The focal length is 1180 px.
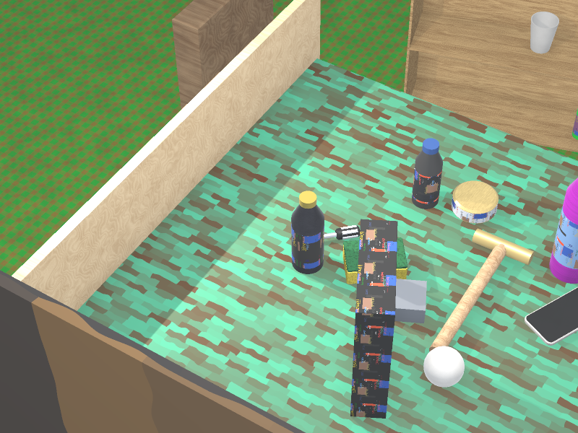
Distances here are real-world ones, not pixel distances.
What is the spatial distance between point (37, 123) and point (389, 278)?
2236 millimetres

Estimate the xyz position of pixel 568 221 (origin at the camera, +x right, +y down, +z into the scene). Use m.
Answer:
(0.474, 0.009, 1.995)

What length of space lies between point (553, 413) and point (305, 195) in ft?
1.787

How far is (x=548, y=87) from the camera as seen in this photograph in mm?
3716

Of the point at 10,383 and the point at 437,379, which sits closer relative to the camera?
the point at 10,383

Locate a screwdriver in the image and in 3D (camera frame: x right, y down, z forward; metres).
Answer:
(344, 232), at (0.102, 0.030, 2.152)

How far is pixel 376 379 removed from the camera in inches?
71.92

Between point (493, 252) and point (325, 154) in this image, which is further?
point (325, 154)

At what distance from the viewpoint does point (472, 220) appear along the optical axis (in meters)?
2.182

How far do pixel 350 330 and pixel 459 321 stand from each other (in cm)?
18.5

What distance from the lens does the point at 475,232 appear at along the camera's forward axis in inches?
84.35

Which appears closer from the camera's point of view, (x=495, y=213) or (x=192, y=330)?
(x=192, y=330)

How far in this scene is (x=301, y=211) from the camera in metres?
2.017

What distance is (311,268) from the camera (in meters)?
2.101

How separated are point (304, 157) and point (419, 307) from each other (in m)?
0.448

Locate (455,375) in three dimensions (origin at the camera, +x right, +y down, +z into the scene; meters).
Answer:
(0.269, 0.257, 1.904)

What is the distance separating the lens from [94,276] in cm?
206.6

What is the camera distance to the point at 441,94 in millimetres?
3803

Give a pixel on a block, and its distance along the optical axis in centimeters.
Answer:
(410, 300), 202.4 centimeters
